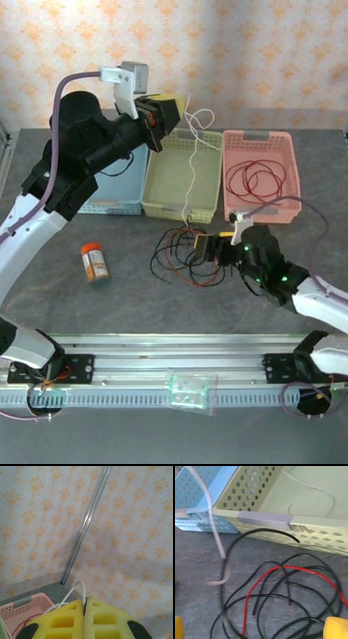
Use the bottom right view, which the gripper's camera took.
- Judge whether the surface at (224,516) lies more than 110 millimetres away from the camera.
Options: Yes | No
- Yes
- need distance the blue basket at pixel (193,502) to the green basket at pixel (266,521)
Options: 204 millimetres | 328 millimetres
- 328 millimetres
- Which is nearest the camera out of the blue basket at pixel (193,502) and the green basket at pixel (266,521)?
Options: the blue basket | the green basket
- the green basket
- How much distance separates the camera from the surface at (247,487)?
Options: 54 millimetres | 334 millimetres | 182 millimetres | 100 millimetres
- 334 millimetres
